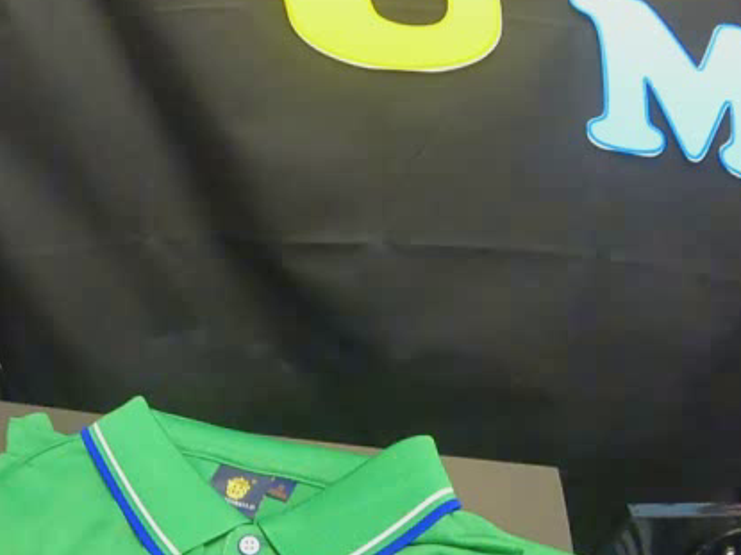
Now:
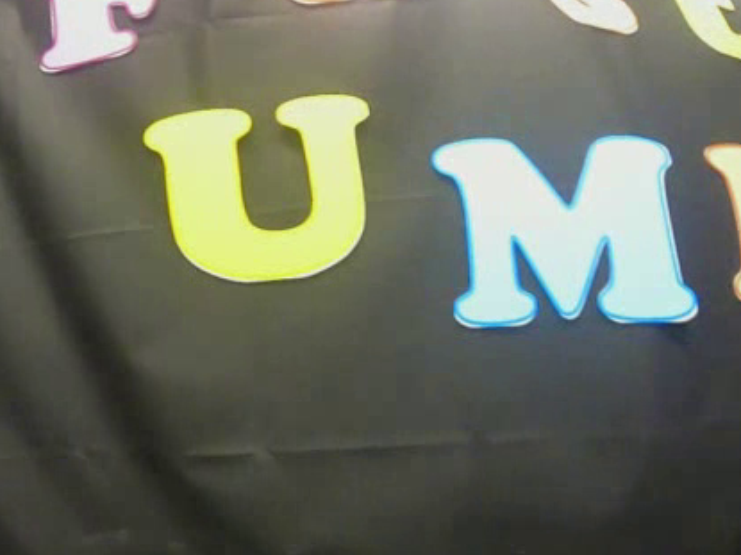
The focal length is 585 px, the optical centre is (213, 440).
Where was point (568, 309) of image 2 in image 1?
[693, 153]
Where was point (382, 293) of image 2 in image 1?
[515, 102]
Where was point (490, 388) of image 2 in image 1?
[617, 209]
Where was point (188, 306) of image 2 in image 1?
[298, 86]
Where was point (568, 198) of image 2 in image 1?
[696, 61]
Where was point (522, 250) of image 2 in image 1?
[654, 92]
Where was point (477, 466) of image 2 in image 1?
[594, 287]
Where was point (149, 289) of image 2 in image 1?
[253, 65]
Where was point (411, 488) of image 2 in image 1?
[528, 300]
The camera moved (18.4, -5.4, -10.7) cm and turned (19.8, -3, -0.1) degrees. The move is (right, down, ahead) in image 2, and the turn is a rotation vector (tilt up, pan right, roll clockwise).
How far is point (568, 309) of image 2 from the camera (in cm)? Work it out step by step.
Same point in image 1: (693, 153)
Lens distortion: too large to triangulate
Depth ≈ 67.5 cm
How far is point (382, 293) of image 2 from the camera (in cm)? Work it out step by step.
Same point in image 1: (515, 102)
Lens distortion: too large to triangulate
Depth ≈ 76.6 cm
